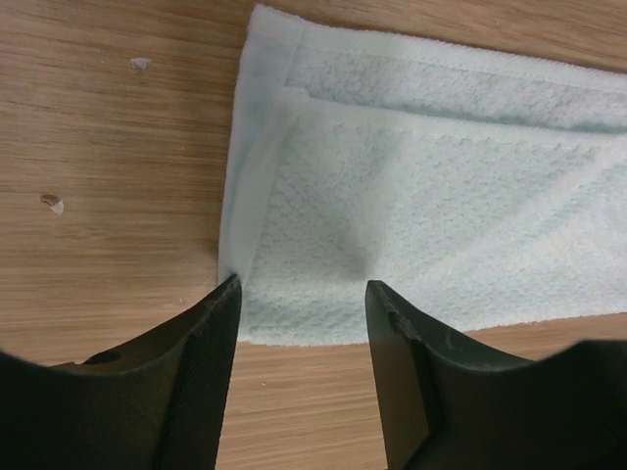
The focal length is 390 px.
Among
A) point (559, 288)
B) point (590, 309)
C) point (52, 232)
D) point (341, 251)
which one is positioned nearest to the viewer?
point (52, 232)

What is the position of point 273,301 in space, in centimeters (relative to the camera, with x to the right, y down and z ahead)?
(-1.7, 2.7, 16.0)

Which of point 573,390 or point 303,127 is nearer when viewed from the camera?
point 573,390

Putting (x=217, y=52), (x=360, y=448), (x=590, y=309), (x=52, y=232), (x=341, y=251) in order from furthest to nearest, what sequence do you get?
(x=360, y=448) → (x=590, y=309) → (x=341, y=251) → (x=52, y=232) → (x=217, y=52)

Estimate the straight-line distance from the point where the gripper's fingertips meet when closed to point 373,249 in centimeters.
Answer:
3.0

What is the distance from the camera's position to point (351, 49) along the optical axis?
10.5cm

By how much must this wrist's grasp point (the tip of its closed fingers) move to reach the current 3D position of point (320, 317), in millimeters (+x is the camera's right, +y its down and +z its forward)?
(6, 18, 24)

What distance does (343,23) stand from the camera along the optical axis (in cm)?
10.4

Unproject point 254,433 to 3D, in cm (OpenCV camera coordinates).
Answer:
(-3.7, 12.1, 23.6)

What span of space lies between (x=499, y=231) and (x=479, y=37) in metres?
0.080

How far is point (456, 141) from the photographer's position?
13.0cm

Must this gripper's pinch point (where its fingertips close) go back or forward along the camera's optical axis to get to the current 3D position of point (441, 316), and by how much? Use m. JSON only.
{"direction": "forward", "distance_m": 0.046}

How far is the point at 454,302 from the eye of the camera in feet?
0.625

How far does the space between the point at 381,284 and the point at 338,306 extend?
0.139 ft

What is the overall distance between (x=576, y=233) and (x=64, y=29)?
0.206 metres

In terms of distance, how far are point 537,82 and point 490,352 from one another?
98 mm

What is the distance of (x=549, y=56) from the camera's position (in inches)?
4.88

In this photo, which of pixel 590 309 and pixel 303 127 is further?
pixel 590 309

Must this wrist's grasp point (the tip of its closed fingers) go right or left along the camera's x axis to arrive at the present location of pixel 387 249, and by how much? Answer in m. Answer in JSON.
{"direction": "right", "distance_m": 0.032}

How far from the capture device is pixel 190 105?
0.108m

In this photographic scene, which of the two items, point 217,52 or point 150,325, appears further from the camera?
point 150,325

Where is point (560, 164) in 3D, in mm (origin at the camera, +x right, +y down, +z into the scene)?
(95, -28, 147)

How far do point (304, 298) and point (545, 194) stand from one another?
10.7 cm

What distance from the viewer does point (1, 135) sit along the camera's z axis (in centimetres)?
10.1

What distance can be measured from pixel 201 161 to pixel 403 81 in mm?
66

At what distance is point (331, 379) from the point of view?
217 millimetres

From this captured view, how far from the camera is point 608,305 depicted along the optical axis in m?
0.232
